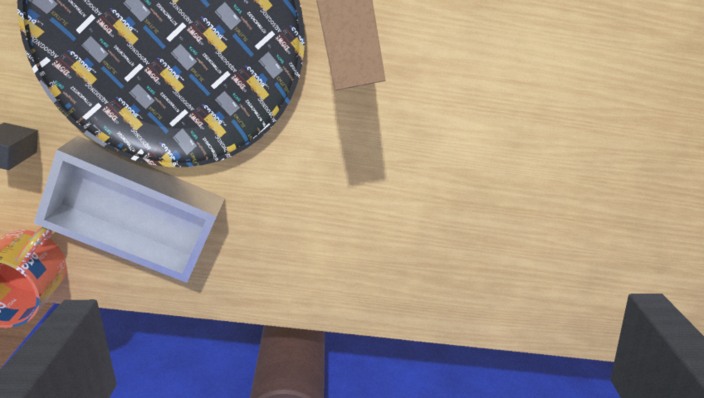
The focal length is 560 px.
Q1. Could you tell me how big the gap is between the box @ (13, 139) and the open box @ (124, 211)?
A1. 3 cm

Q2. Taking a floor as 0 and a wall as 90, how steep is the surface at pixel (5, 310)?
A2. 89°

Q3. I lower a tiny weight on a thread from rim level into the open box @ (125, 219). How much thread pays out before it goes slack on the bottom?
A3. 4 cm

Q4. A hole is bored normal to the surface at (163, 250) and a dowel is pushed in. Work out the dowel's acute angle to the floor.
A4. 0°

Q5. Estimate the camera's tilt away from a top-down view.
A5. 23°

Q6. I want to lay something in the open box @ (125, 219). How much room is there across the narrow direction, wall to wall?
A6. 6 cm

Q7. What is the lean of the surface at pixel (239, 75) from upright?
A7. 90°

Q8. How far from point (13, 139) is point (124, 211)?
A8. 12 cm

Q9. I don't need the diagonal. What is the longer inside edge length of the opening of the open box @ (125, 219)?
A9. 13 cm

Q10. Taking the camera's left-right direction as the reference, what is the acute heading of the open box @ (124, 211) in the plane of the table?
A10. 27°

